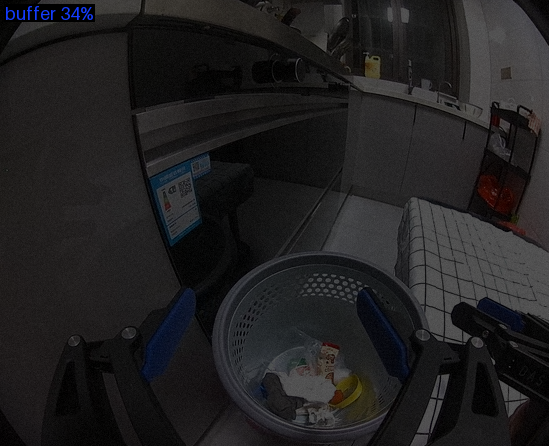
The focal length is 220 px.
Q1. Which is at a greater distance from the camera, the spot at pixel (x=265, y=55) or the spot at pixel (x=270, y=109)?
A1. spot at pixel (x=270, y=109)

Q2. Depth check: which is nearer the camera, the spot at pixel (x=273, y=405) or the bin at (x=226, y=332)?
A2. bin at (x=226, y=332)

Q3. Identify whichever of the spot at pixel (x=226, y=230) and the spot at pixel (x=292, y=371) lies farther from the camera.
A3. spot at pixel (x=292, y=371)

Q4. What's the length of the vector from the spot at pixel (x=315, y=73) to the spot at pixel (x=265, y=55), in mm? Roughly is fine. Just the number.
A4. 217

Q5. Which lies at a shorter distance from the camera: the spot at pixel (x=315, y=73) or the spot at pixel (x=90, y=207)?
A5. spot at pixel (x=90, y=207)

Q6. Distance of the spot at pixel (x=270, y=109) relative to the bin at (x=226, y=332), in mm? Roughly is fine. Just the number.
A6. 304

